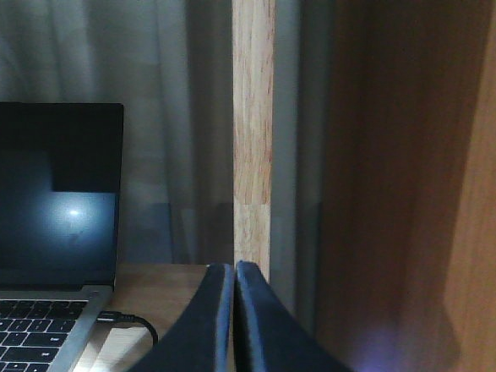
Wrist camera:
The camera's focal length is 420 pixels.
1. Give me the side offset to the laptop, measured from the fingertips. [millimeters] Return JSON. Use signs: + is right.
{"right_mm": -218}
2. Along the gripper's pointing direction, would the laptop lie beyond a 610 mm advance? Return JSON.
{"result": false}
